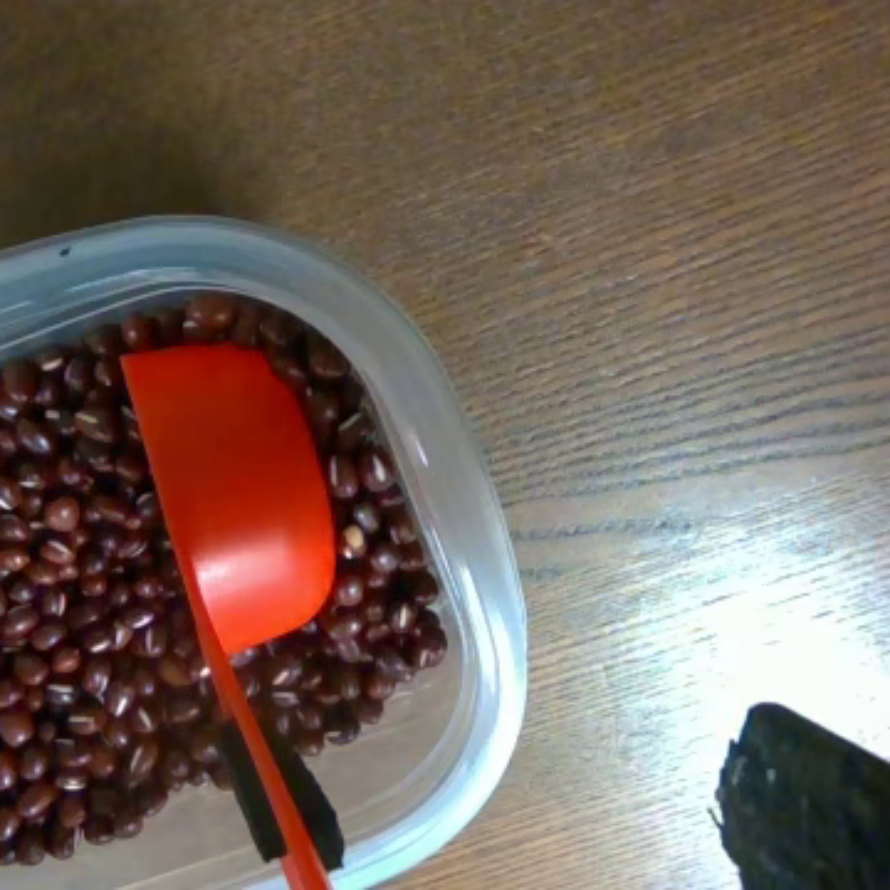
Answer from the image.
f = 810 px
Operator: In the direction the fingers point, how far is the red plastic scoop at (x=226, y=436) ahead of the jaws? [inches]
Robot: Approximately 2.2 inches
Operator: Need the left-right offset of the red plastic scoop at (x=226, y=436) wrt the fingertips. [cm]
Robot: Left 2.2 centimeters
